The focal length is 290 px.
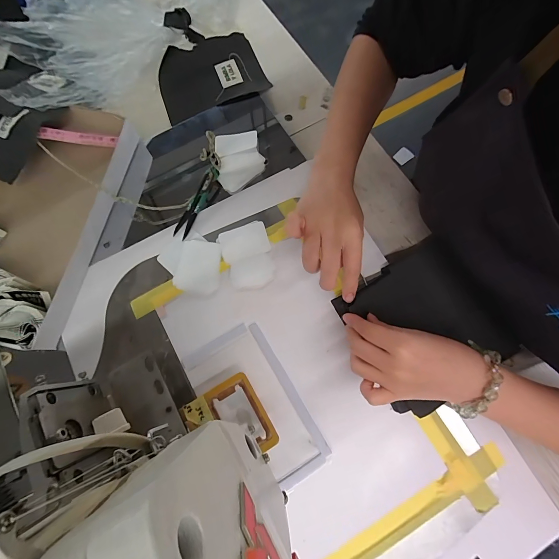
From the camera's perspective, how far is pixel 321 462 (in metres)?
0.306

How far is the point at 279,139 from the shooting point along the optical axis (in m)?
0.420

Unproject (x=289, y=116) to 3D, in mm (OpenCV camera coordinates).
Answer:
(15, -251, 445)

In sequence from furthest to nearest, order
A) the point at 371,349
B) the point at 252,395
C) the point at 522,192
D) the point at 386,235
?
1. the point at 386,235
2. the point at 252,395
3. the point at 371,349
4. the point at 522,192

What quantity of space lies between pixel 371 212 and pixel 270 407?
0.940 ft

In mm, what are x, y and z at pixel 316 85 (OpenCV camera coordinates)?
(59, -306, 456)

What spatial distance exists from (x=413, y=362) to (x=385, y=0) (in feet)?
1.223

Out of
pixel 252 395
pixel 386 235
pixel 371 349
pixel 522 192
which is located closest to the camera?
pixel 522 192

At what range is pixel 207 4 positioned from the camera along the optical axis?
17.95 inches

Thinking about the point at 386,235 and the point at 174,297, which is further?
the point at 386,235

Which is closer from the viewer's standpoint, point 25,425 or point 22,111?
point 25,425

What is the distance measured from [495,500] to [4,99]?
2.414ft

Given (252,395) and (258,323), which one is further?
(258,323)

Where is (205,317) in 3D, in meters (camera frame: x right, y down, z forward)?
(-0.089, 0.046, 0.347)

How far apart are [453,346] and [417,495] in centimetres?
16.5

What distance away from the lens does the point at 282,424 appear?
31.7 centimetres

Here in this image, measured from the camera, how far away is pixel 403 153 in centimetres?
143.5

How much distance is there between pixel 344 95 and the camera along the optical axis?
0.330 m

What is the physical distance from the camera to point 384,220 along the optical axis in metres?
0.401

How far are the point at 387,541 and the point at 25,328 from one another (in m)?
0.440

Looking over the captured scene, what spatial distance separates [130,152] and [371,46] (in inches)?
12.71

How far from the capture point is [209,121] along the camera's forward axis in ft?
1.409

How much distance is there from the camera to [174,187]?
15.83 inches
